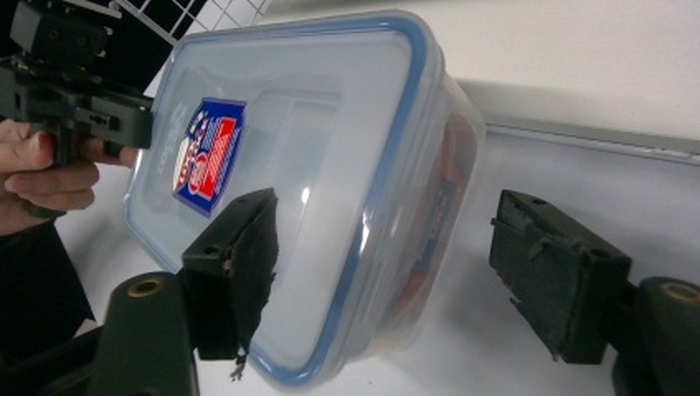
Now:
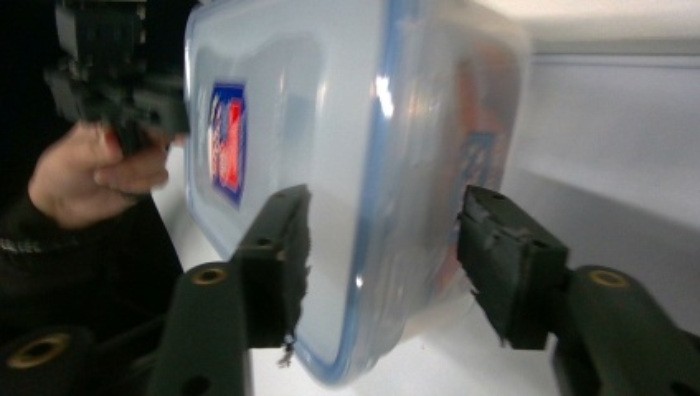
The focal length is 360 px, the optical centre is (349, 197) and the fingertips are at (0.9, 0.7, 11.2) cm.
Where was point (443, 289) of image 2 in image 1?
[398, 314]
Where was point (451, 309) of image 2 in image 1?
[398, 338]
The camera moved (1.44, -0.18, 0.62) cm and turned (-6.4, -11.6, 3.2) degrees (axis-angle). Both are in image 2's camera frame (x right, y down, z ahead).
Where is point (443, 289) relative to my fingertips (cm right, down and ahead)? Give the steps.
In image 1: (398, 314)
Lens distortion: small
Without the rotation = (398, 314) rotated by (6.4, 11.6, -3.2) degrees = (478, 271)
Disparity in x = 478 - 443 = 35 px
Pixels from centre = 478 - 349 = 129 px
Depth = (focal length * move right - pixels from centre * move ahead) / disparity = (360 * 1.44 - 129 * 0.62) / 35 = (518.4 - 79.98) / 35 = 438.42 / 35 = 12.5 cm
Right of the camera = (x - centre x) * depth / focal length = (443 - 349) * 12.5 / 360 = 3.3 cm
Down from the camera = (y - centre y) * depth / focal length = (289 - 197) * 12.5 / 360 = 3.2 cm
Offset = (right, down, depth) - fingertips = (3.3, 3.2, 12.5) - (0.9, 0.7, 11.2) = (2.4, 2.5, 1.3) cm
Between the fingers? no
